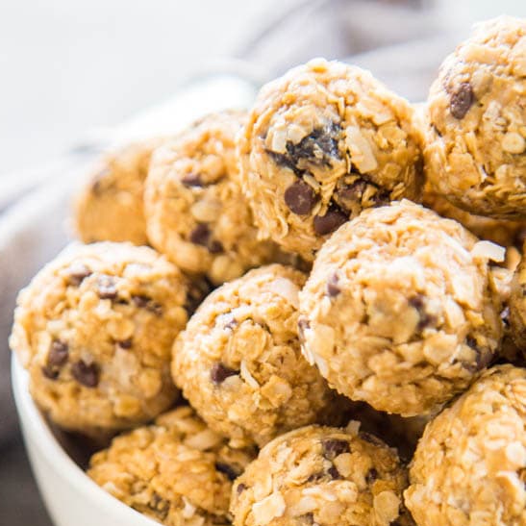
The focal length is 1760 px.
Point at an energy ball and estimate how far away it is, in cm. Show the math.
Location: (401, 310)
Opposite edges: (380, 410), (422, 208)
Size in the image = sqrt((422 - 380)^2 + (410 - 208)^2) = 206 px
True size ≈ 3.7 cm
Depth = focal length * true size / size in the image = 1760 * 3.7 / 206 = 31.6 cm
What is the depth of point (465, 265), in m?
0.319
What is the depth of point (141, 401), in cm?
36.1
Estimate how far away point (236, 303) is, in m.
0.346
